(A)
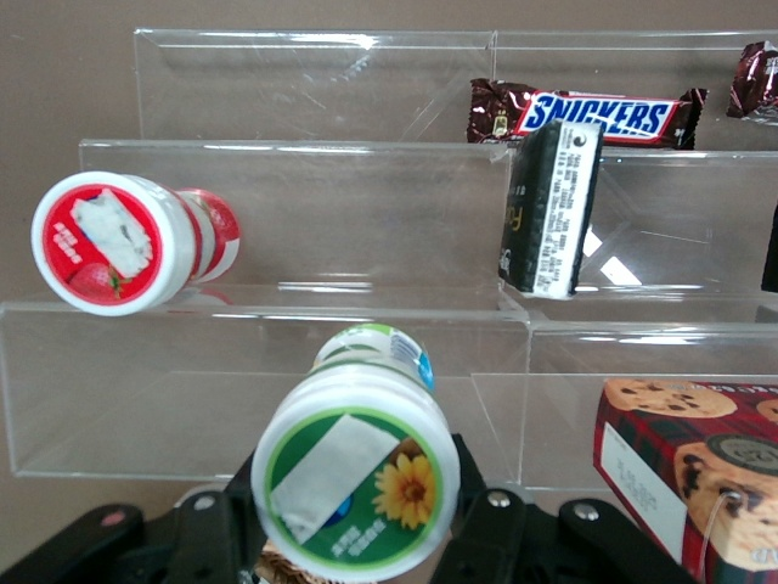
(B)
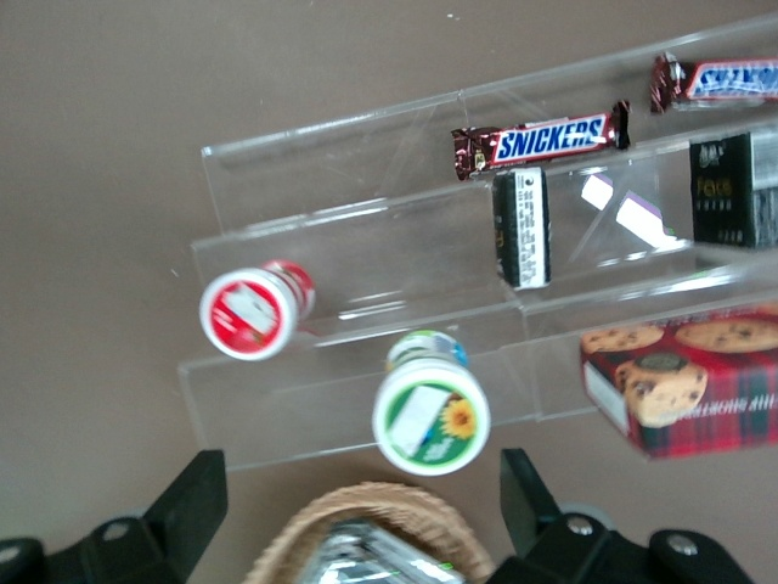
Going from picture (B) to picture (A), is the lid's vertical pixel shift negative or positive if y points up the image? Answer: negative
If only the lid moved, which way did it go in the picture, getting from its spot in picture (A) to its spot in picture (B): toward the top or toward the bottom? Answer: toward the top
